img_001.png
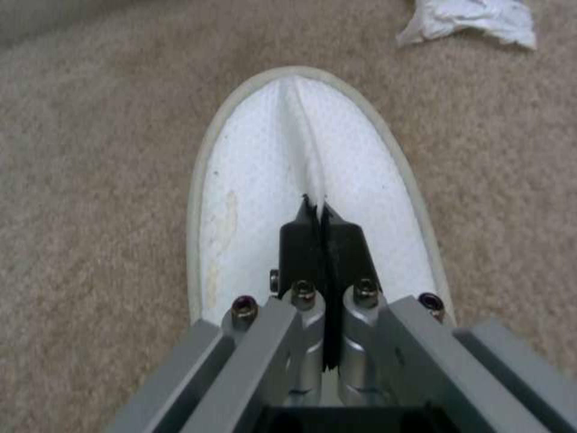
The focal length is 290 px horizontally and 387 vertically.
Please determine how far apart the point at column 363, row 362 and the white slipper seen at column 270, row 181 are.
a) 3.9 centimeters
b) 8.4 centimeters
b
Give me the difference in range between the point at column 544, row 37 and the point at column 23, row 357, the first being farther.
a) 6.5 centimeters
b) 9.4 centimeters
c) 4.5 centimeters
c
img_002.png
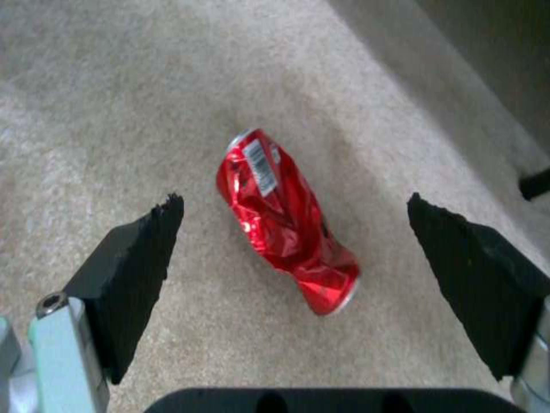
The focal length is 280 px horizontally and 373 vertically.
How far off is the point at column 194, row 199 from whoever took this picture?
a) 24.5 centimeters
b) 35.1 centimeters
a
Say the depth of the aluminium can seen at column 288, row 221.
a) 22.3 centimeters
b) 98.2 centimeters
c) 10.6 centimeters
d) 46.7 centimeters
a
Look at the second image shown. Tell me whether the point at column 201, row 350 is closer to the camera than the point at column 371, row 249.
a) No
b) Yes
b
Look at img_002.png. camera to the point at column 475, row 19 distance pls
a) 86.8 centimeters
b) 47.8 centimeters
b
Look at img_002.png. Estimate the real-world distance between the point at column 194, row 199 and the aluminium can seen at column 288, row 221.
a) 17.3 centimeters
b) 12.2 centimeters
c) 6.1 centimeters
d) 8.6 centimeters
d
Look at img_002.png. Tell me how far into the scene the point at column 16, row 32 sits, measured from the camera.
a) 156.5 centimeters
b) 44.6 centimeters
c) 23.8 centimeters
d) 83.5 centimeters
c
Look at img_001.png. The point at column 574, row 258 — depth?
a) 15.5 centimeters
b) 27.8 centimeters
a
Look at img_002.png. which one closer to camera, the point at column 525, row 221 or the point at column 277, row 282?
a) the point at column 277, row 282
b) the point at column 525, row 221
a
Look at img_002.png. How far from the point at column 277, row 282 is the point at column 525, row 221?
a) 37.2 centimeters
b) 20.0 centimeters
a
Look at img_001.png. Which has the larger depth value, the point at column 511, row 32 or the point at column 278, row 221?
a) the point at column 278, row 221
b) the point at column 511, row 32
b
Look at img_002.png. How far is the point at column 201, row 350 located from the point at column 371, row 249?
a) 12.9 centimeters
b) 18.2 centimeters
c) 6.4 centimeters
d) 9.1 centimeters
b
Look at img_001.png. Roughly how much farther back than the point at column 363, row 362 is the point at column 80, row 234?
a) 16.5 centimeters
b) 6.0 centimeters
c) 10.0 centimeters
c
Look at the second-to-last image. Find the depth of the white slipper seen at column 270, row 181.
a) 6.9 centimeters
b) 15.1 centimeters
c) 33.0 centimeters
b
